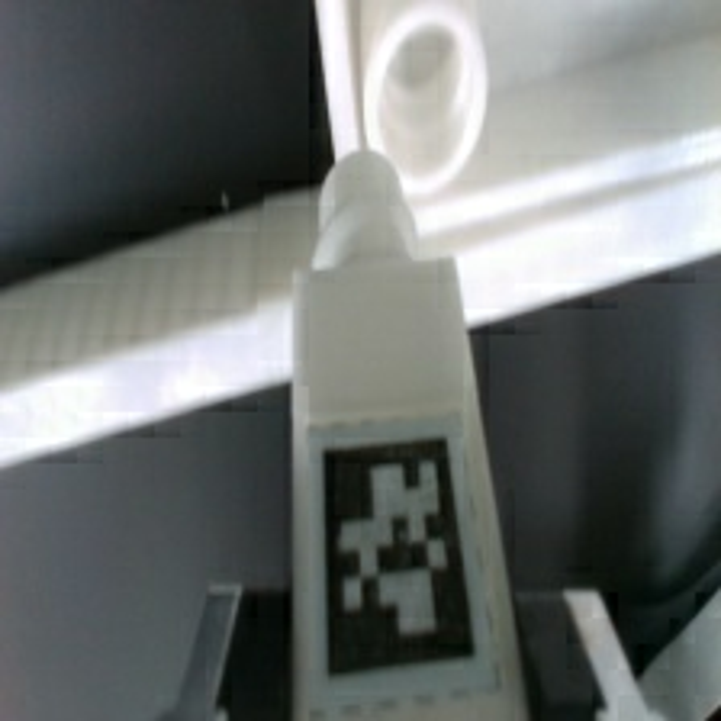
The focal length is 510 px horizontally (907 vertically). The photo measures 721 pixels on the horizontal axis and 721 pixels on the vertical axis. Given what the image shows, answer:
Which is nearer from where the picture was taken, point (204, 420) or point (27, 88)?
point (27, 88)

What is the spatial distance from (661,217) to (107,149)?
0.582ft

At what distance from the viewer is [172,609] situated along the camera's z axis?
0.998 feet

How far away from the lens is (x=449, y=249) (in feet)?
0.52

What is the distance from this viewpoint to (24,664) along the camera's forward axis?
32.1cm

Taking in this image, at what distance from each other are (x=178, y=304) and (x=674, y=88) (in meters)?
0.16

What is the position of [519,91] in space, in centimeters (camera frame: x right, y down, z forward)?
(5.1, -4.9, 16.9)

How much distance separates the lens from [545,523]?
28.9 centimetres

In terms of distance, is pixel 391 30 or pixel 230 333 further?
pixel 230 333

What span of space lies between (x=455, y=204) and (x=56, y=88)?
12.6cm

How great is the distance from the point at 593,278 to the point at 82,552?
0.26 metres

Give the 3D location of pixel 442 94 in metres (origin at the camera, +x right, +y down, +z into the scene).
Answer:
(0.023, -0.045, 0.155)

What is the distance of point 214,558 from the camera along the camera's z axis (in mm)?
283

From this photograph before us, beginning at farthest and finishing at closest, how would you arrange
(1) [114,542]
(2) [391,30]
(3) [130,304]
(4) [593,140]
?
(1) [114,542]
(3) [130,304]
(4) [593,140]
(2) [391,30]

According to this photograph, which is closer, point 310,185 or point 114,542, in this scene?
point 310,185

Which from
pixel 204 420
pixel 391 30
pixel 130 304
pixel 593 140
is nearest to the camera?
pixel 391 30

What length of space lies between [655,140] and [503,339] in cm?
8.1

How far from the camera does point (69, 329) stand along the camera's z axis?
17.7 cm

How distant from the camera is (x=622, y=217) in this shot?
156 millimetres

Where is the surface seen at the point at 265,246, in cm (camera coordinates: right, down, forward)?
(-3.4, -2.1, 17.4)

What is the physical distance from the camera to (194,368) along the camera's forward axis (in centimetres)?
17.1

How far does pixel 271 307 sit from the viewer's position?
16.4 cm

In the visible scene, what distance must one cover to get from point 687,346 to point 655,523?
0.298ft
